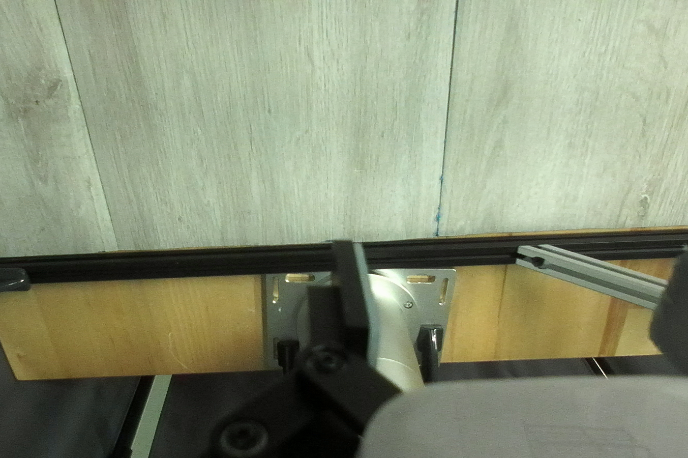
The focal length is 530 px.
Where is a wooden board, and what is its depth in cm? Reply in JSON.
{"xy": [264, 103], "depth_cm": 44.5}
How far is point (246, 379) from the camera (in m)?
0.905
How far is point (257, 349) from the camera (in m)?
0.576
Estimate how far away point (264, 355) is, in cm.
57.8
